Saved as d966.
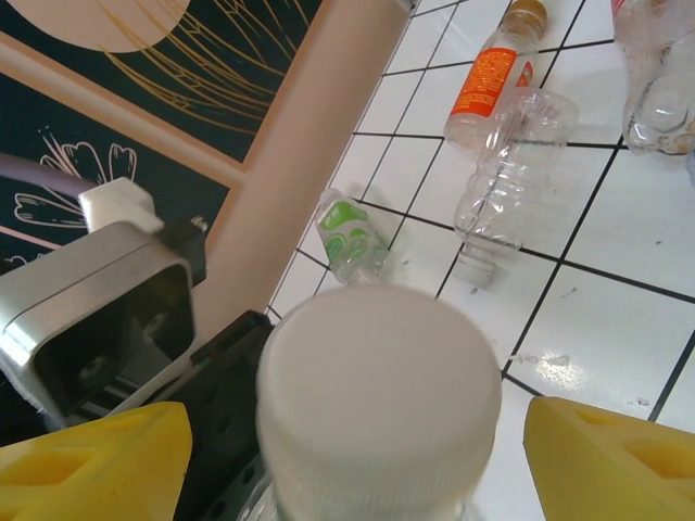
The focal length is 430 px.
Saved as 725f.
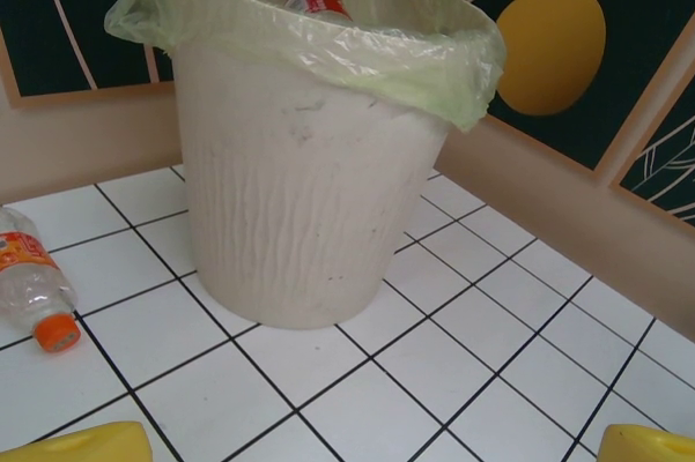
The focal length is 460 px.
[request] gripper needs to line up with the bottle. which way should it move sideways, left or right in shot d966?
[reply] Right.
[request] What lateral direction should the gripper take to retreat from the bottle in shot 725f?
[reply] Right.
